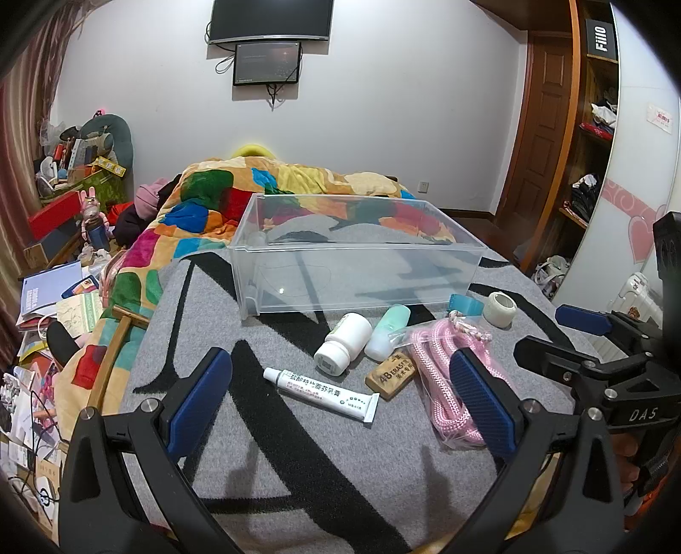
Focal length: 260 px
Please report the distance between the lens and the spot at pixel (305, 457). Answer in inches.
Roughly 5.3 in.
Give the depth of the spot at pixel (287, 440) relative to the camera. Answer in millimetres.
Roughly 144 mm.
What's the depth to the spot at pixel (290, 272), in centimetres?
Roughly 22.3 cm.
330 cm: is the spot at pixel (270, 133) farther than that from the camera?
No.
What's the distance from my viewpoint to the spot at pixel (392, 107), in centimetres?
Roughly 153.1 cm.
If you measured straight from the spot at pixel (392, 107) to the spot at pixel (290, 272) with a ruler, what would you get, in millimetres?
Roughly 1799 mm.
